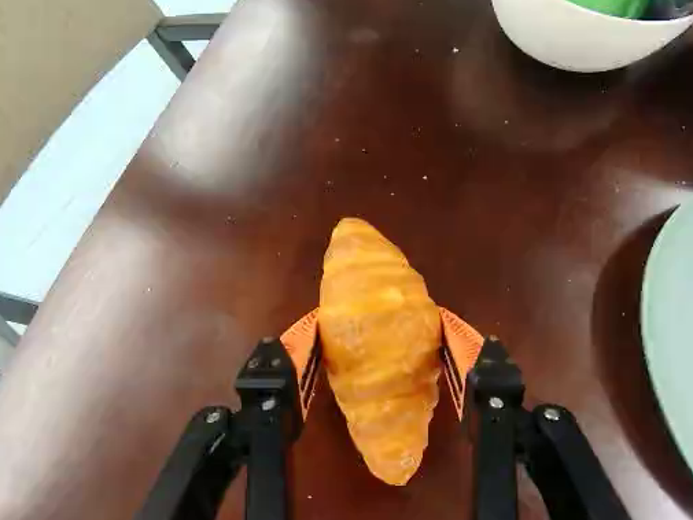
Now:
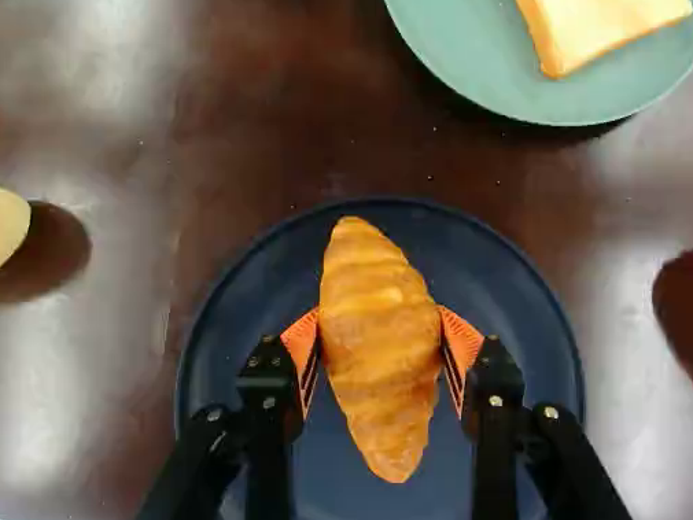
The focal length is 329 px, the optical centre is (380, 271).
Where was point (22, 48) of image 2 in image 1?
[188, 320]
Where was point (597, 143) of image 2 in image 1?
out of view
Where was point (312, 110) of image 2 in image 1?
[537, 501]
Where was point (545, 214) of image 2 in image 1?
out of view
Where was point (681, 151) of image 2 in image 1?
out of view
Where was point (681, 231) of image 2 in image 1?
out of view
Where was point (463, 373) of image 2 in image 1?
on the gripper
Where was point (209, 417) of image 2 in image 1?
on the gripper
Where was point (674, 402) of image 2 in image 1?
out of view
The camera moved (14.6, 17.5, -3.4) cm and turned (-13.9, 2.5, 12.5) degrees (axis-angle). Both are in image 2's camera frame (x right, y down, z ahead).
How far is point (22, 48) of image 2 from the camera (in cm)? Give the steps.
In image 1: (188, 320)
Lens distortion: too large to triangulate
Depth ≈ 23.4 cm
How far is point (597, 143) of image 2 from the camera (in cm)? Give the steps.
In image 1: out of view, so can't triangulate
Depth ≈ 24.1 cm
